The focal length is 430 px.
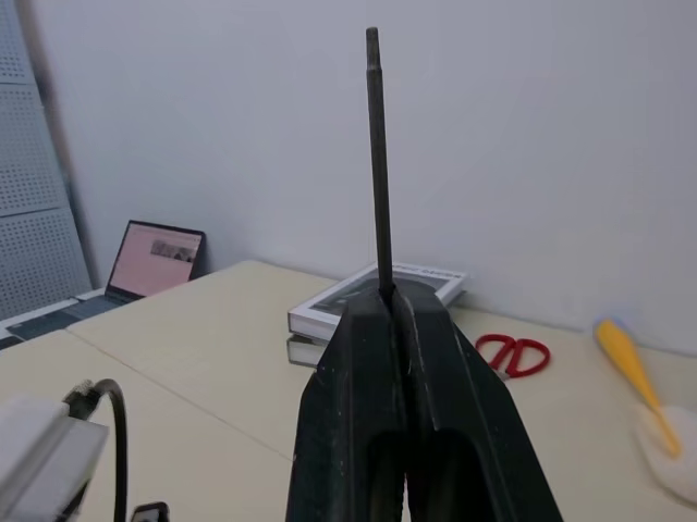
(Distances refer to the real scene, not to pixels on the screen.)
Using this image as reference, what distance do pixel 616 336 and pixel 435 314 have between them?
1.822 feet

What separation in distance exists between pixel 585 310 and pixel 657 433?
0.26 m

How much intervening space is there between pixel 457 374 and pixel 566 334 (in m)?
0.61

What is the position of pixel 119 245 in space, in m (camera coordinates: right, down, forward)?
(-0.669, -0.051, 1.279)

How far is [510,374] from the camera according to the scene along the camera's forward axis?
506 mm

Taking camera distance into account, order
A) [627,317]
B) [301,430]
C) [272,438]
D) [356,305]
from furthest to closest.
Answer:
[627,317], [272,438], [356,305], [301,430]

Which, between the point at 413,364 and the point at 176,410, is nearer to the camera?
the point at 413,364

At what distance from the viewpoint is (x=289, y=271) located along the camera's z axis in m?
0.89

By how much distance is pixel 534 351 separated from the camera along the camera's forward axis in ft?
1.82

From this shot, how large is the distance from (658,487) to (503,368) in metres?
0.20

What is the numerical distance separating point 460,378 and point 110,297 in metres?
1.33

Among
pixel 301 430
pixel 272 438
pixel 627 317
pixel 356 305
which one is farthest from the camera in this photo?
pixel 627 317

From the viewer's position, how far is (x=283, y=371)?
0.55 metres

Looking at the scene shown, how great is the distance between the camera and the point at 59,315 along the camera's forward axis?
1104 millimetres

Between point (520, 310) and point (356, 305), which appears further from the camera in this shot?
point (520, 310)

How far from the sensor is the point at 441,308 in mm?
77

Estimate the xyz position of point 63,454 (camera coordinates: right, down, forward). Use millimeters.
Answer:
(-92, 63, 140)

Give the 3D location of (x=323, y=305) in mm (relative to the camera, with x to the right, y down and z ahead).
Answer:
(-26, 59, 589)

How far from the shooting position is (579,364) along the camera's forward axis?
51.8 cm

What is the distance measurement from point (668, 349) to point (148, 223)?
1.13 m

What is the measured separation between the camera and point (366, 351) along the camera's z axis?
0.225 feet

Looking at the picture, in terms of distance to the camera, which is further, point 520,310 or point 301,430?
point 520,310

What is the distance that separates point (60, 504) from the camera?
13.1cm
